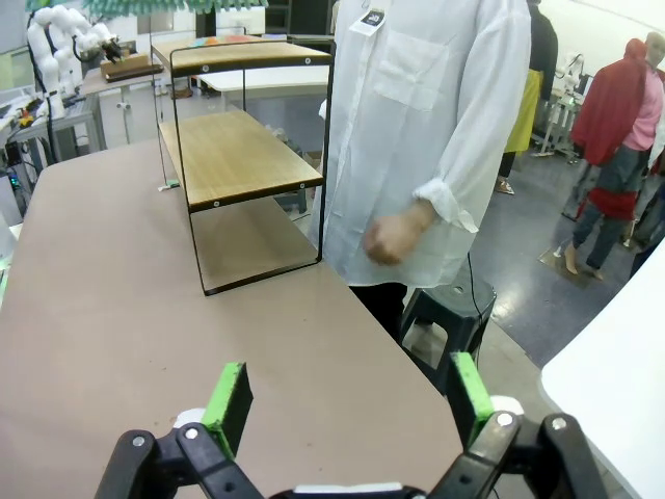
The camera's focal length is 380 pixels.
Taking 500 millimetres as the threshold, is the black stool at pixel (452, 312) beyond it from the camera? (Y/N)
Y
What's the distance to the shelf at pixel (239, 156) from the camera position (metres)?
approximately 0.597 metres
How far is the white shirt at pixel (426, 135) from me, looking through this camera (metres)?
approximately 0.656 metres
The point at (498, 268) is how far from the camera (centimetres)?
approximately 207.3 centimetres
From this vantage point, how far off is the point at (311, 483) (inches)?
approximately 13.8 inches
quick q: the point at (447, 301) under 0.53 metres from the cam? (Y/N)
N
